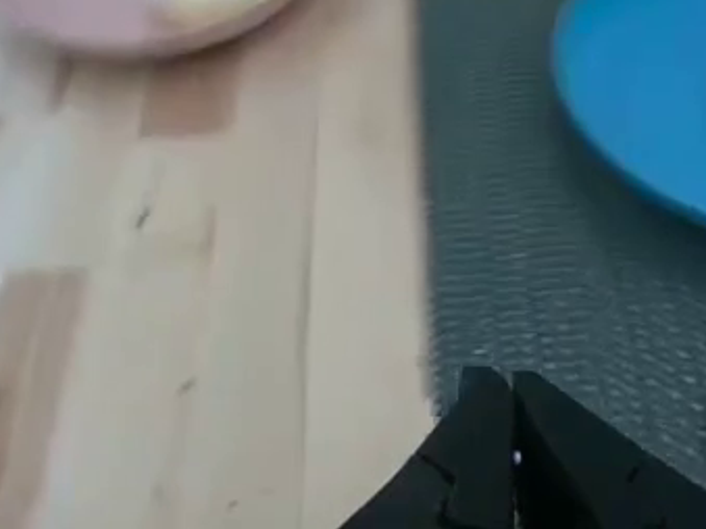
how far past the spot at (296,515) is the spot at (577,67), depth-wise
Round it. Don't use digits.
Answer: Seven centimetres.
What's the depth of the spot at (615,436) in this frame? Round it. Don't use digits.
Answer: Eight centimetres.
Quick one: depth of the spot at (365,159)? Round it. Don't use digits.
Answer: Thirty-one centimetres.
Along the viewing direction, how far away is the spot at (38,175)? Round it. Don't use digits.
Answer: Thirty-four centimetres.
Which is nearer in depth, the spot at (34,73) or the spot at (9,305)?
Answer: The spot at (9,305).
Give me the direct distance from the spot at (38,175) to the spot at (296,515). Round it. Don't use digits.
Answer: Twenty-one centimetres.
